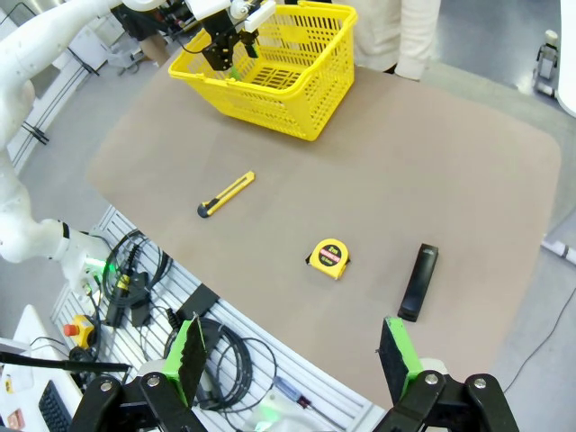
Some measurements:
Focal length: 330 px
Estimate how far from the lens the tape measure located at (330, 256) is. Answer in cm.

roughly 53.4 centimetres

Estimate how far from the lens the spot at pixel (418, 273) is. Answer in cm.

roughly 46.0 centimetres

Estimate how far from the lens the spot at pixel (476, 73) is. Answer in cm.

roughly 163.1 centimetres

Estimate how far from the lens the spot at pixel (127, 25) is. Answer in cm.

roughly 185.4 centimetres

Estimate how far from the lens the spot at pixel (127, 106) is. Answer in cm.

roughly 260.0 centimetres

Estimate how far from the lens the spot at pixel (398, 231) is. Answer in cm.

roughly 53.6 centimetres

